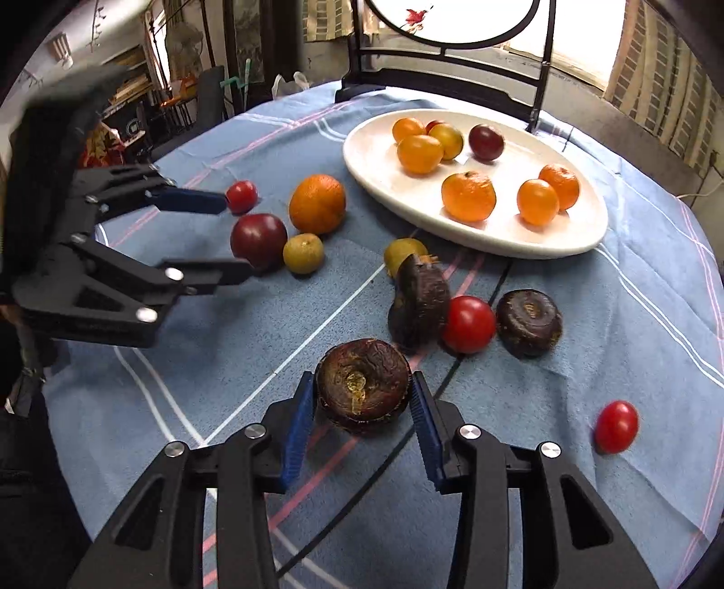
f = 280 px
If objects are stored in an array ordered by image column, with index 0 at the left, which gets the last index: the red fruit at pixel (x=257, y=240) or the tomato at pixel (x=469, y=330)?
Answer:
the tomato
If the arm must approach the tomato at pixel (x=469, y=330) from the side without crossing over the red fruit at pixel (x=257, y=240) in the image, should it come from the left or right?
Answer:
right
